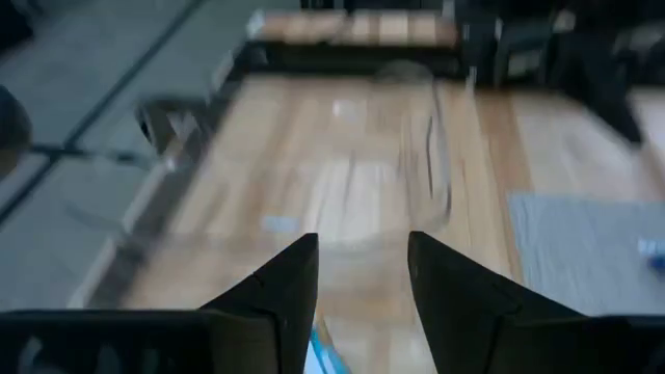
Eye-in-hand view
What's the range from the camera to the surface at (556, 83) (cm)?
approximately 25.3cm
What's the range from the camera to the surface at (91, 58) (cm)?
approximately 224.8cm
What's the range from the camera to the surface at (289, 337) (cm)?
approximately 6.8cm
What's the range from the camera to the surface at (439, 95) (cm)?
approximately 43.7cm
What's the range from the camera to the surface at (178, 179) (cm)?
approximately 36.7cm
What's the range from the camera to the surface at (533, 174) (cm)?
approximately 34.5cm
